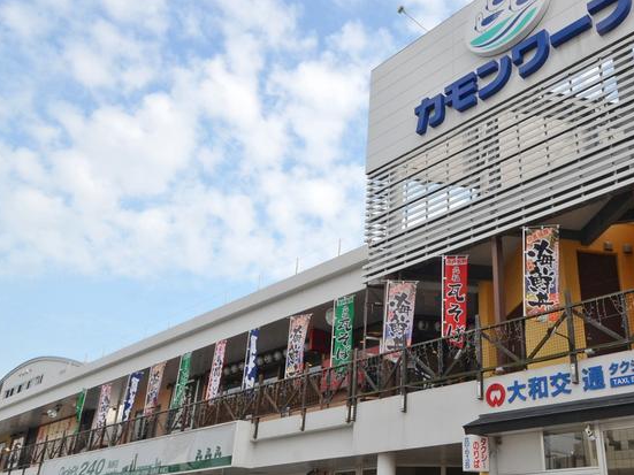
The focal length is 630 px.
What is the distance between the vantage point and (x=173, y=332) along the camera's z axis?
74.0 ft

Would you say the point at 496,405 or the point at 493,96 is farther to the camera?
the point at 493,96

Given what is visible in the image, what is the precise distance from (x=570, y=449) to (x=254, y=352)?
10.1 m

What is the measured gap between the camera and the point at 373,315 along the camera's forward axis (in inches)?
699

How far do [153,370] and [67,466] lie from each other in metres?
4.22

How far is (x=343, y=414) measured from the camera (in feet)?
40.8

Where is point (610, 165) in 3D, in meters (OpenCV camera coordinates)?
(4.94, -1.22, 10.24)

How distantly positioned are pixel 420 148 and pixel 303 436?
22.9 ft

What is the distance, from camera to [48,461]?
23.6m

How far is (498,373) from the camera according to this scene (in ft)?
33.2

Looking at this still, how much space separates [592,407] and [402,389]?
4.01m

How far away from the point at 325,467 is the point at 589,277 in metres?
7.45

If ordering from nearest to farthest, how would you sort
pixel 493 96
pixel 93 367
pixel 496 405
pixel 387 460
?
pixel 496 405
pixel 387 460
pixel 493 96
pixel 93 367

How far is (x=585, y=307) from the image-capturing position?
966 cm

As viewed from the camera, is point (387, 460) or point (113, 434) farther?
point (113, 434)

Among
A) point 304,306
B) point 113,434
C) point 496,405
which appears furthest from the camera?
point 113,434

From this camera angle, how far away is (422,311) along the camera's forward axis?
17.1 meters

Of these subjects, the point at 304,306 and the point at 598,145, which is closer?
the point at 598,145

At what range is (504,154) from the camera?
12354 mm

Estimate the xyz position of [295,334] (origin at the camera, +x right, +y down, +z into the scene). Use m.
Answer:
(-0.52, 2.49, 16.27)

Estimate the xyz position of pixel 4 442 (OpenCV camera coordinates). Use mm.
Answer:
(-18269, 12112, 38870)

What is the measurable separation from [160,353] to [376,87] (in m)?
12.7

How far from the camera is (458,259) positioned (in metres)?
12.3
